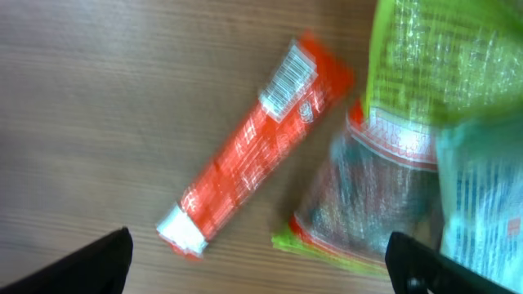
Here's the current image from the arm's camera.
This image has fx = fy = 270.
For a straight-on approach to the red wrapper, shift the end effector 2.8 centimeters to the right and 4.5 centimeters up.
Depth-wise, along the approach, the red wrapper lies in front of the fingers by 7.0 centimeters.
